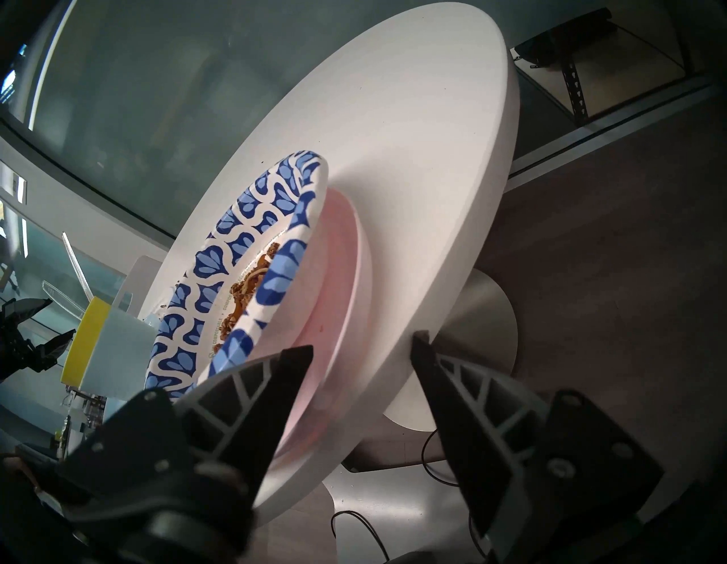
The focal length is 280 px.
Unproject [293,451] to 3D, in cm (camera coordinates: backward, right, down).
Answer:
(-11.5, -2.9, 7.8)

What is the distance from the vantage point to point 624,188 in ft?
2.232

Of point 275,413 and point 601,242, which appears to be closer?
point 275,413

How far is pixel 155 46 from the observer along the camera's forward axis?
631 millimetres

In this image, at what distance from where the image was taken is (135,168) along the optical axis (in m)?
0.964

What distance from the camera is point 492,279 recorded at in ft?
2.815

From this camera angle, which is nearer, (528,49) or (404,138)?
(404,138)

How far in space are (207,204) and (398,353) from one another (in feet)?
2.258

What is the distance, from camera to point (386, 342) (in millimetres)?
113

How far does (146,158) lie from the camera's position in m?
0.935

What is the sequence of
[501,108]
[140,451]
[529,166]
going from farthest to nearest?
[529,166] → [501,108] → [140,451]

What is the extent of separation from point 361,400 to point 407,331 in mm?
34

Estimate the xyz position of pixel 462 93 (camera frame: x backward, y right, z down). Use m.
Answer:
(-0.162, 0.065, -0.115)

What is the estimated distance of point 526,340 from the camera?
0.707 m

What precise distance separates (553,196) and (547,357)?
52.3 cm

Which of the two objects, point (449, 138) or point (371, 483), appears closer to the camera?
point (449, 138)

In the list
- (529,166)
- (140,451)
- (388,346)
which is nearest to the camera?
(140,451)

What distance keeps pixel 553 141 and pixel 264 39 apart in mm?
1030

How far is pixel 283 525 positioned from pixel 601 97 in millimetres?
2032

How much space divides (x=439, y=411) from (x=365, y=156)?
18.1cm

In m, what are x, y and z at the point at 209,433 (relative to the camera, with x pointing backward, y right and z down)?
(-0.067, -0.040, 0.042)

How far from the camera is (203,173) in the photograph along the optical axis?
1.014 metres

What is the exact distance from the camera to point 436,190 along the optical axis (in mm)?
137
